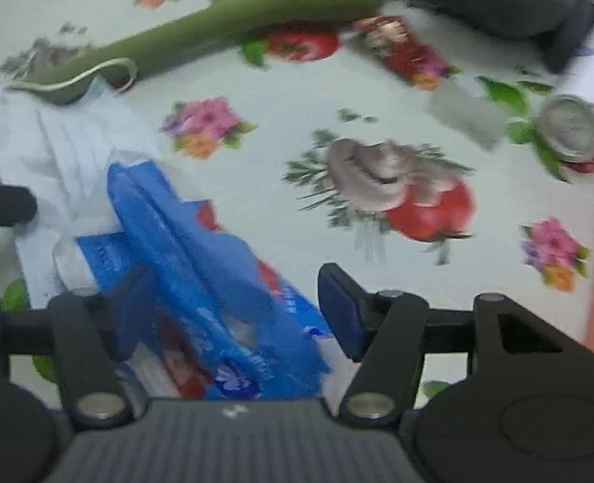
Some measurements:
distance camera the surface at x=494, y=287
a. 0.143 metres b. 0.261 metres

b

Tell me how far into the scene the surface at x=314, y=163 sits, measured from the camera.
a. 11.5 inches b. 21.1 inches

a

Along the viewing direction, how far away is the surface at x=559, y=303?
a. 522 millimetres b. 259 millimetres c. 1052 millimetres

b

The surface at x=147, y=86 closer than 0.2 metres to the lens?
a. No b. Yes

a

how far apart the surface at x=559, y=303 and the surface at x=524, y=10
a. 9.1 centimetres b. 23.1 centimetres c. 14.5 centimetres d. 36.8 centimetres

b

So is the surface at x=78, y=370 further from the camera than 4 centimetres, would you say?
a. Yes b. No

a

